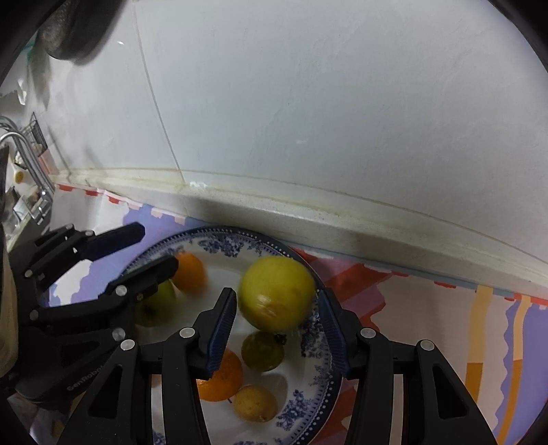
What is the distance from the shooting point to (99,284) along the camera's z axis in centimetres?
18.0

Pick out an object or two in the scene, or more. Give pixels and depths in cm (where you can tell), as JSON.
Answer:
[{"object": "faucet", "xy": [35, 170]}, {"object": "blue-and-white patterned plate", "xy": [240, 240], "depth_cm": 18.9}, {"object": "small green fruit", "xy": [262, 351], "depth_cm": 11.5}, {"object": "big yellow-green fruit", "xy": [276, 294], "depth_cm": 9.8}, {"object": "small orange", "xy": [190, 270], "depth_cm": 16.1}, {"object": "raised ledge", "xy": [343, 233], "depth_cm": 15.6}]

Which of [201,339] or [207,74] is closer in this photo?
[201,339]

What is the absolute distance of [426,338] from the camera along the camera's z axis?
123 millimetres

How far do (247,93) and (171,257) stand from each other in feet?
0.39

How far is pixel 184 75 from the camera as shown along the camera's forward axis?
0.11 meters

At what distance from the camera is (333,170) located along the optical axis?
0.445 ft

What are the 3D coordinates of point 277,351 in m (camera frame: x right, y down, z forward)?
(0.000, 0.072, 0.117)

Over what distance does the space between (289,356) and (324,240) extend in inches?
3.70

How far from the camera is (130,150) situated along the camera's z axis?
0.19 metres

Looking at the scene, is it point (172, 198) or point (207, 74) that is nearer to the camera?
point (207, 74)

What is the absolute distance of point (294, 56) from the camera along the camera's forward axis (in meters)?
0.08

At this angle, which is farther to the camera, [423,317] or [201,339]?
[423,317]

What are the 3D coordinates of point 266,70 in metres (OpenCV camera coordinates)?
(-0.006, -0.096, 0.095)

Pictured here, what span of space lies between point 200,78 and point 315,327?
191 mm

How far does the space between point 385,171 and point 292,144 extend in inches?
2.50

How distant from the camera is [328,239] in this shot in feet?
0.55

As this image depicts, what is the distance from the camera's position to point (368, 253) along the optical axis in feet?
0.52
